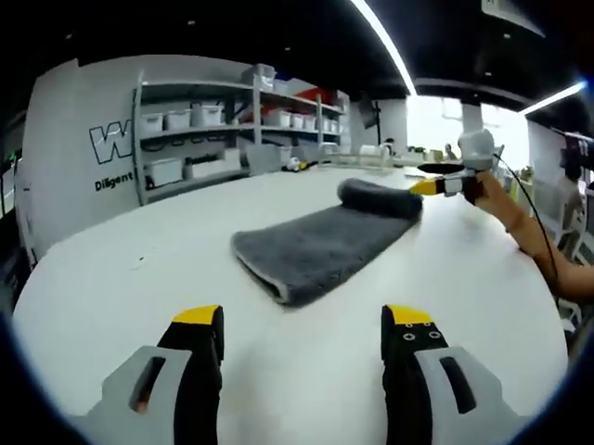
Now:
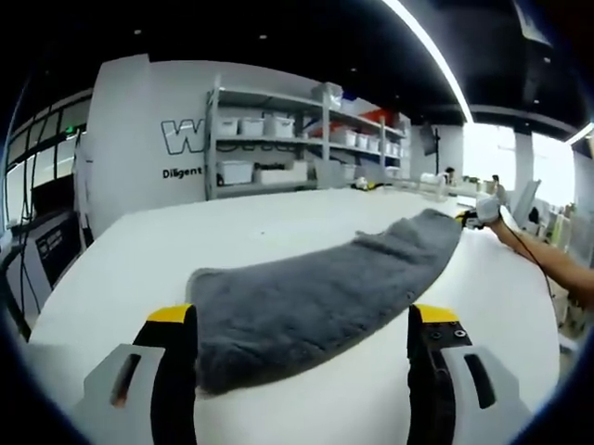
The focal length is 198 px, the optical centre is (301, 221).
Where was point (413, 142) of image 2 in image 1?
[352, 117]
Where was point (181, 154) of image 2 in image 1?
[110, 161]
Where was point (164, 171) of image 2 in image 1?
[96, 183]
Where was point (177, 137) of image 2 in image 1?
[106, 144]
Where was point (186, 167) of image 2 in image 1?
[116, 174]
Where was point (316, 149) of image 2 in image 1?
[249, 135]
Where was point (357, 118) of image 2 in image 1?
[292, 97]
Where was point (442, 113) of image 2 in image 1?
[383, 88]
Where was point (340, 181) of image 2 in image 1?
[275, 164]
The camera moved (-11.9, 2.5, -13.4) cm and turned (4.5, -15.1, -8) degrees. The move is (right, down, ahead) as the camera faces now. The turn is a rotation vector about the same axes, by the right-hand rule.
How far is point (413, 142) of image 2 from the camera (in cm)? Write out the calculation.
Match in image 1: (352, 117)
Lens distortion: too large to triangulate
Depth ≈ 494.7 cm
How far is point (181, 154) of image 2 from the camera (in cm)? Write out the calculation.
Match in image 1: (110, 161)
Lens distortion: too large to triangulate
Depth ≈ 206.3 cm
